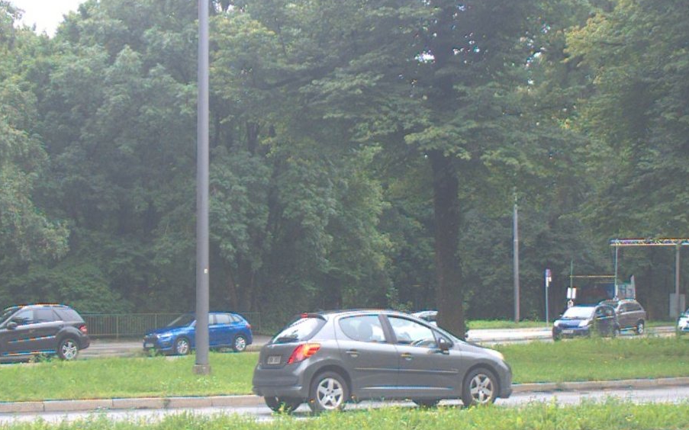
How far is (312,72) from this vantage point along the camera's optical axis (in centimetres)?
2920

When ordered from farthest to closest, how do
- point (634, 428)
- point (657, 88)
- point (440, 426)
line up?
point (657, 88), point (634, 428), point (440, 426)

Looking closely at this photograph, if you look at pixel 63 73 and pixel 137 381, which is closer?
pixel 137 381

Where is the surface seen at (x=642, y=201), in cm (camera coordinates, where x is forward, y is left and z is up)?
(2961, -702, 28)

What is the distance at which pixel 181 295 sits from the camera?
2155 inches

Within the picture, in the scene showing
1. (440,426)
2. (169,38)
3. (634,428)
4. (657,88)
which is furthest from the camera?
(169,38)

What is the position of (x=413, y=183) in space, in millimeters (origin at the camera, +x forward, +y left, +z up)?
(30879, -1693, 741)

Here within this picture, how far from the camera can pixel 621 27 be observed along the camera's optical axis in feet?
108

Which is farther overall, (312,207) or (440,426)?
(312,207)

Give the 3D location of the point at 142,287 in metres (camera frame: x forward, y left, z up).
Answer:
(59.87, 9.91, -3.35)

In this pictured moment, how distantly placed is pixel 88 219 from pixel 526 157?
104 feet

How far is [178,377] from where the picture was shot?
70.9ft

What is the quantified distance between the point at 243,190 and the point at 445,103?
2166 centimetres

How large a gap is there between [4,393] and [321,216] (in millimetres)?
32950

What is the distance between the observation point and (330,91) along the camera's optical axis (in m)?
27.3

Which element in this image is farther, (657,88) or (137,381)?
(657,88)

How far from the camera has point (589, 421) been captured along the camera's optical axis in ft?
41.6

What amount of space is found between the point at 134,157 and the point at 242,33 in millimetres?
26975

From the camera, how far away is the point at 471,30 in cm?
2847

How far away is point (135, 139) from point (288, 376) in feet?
138

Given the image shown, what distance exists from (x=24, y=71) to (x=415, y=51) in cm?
3186

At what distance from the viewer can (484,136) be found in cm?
3086

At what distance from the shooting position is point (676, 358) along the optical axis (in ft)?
94.3
